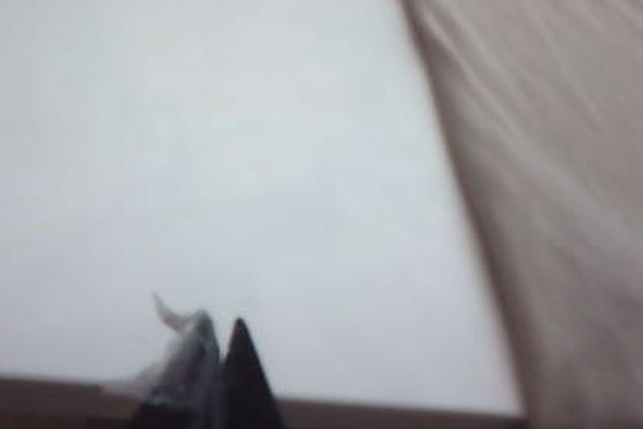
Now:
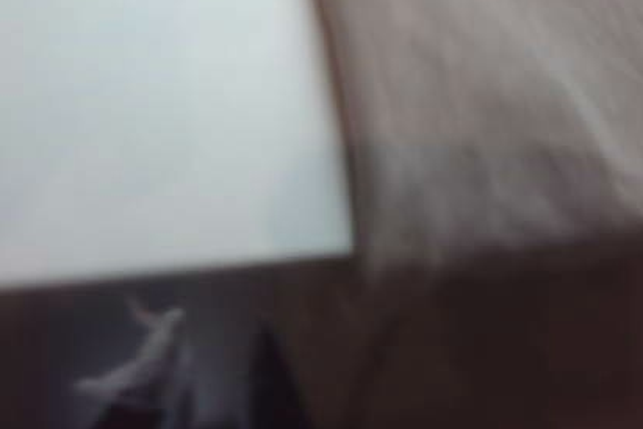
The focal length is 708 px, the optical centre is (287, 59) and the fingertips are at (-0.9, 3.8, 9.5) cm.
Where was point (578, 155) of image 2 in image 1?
out of view
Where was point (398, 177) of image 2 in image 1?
[553, 352]
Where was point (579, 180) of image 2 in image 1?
out of view
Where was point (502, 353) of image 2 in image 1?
out of view
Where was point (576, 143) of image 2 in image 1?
out of view
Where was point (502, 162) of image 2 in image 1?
[639, 351]
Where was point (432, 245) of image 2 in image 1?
[589, 418]
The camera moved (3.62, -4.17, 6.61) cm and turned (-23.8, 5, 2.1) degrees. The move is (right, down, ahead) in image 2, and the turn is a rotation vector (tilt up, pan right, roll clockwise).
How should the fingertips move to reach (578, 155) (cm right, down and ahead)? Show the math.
Same point in image 1: out of view, so can't triangulate
Depth ≈ 21.1 cm
Right of the camera = (x − centre x) × depth ÷ focal length = (578 − 287) × 21.1 ÷ 708 = 8.7 cm
Down from the camera = (y − centre y) × depth ÷ focal length = (155 − 59) × 21.1 ÷ 708 = 2.9 cm
From the fingertips = (right, down, depth) − fingertips = (8.7, 2.9, 21.1) − (-0.9, 3.8, 9.5) = (9.6, -0.9, 11.6) cm
Would the fingertips close on that exact spot? no
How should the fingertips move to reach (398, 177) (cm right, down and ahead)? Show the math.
Same point in image 1: (553, 352)
Lens distortion: small
Corrected for the turn = (553, 352) rotated by (23.8, -5, -2.1) degrees = (472, 31)
Parallax in y = 31 − 177 = -146 px
Pixels from centre = 31 − 59 = -28 px
Depth = (focal length × move down − pixels from centre × move ahead) ÷ parallax = (708 × (-4.17) − (-28) × 6.61) ÷ (-146) = (-2952.36 − (-185.08)) ÷ (-146) = -2767.28 ÷ (-146) = 19.0 cm
Right of the camera = (x − centre x) × depth ÷ focal length = (398 − 287) × 19.0 ÷ 708 = 3.0 cm
Down from the camera = (y − centre y) × depth ÷ focal length = (177 − 59) × 19.0 ÷ 708 = 3.2 cm
From the fingertips = (right, down, depth) − fingertips = (3.0, 3.2, 19.0) − (-0.9, 3.8, 9.5) = (3.9, -0.6, 9.5) cm
Would the fingertips close on that exact spot? no
